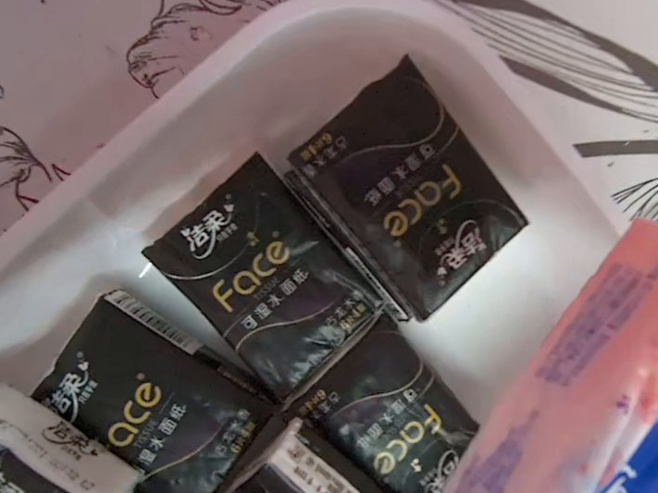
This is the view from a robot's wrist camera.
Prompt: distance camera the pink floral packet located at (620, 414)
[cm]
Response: That's 7.5 cm.

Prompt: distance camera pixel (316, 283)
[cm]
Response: That's 21.1 cm.

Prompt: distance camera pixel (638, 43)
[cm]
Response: That's 23.6 cm.

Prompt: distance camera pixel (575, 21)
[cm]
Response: That's 23.7 cm.

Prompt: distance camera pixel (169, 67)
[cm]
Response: That's 23.9 cm.

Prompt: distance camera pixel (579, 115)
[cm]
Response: That's 23.6 cm.

